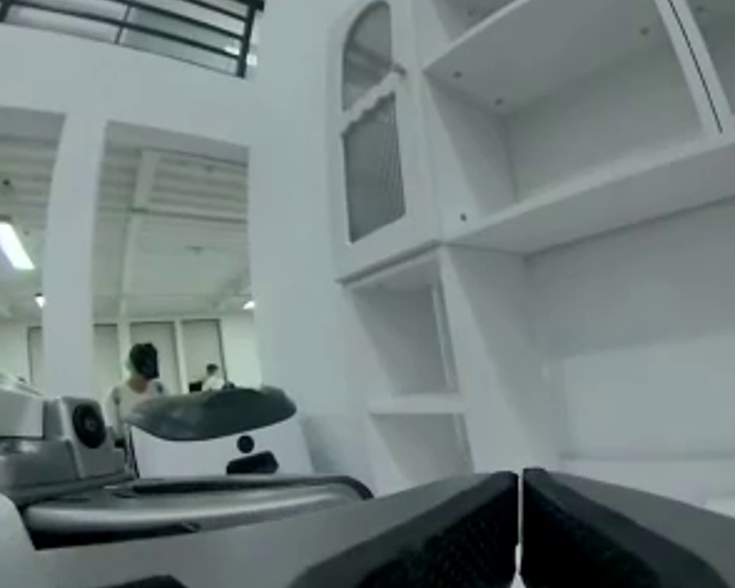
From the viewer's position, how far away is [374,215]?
74.3cm

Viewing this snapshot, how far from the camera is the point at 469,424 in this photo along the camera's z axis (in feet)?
1.83

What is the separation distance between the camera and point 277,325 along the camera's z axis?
6.348 ft

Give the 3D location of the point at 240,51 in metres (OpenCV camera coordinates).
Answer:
(-1.075, -1.783, 2.703)

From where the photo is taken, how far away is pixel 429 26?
68.7 centimetres

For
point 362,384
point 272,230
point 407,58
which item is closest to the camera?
point 407,58

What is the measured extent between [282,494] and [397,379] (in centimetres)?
75.7

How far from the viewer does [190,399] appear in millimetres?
1274

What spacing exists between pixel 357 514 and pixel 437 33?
0.86 metres

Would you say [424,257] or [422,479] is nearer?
[424,257]

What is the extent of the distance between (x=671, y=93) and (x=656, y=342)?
1.516 ft

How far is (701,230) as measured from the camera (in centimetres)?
44.0

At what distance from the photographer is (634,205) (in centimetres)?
44.3

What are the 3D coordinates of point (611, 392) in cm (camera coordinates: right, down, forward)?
(43.9, 19.4, 58.4)

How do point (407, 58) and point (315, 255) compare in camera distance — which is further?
point (315, 255)

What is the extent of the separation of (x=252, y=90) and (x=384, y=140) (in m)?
2.15

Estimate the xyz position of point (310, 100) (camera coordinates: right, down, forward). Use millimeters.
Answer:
(-302, -866, 1687)

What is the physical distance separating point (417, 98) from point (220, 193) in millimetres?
2854

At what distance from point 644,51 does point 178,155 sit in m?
2.69

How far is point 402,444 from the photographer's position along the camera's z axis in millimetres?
820

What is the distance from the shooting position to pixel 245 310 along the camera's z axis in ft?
18.80

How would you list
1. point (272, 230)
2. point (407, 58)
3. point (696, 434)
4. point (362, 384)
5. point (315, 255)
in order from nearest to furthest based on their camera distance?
point (696, 434) < point (407, 58) < point (362, 384) < point (315, 255) < point (272, 230)

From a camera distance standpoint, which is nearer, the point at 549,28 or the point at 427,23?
the point at 549,28
